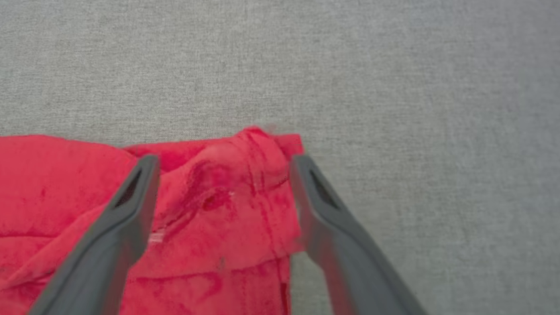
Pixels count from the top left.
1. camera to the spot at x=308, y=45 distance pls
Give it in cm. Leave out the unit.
21.4
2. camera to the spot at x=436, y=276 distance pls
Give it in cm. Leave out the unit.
17.6
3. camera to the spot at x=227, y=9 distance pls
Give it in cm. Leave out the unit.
22.4
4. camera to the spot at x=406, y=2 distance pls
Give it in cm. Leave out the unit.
22.8
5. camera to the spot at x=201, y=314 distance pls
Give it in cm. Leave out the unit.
15.9
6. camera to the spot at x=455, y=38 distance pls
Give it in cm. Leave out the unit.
21.9
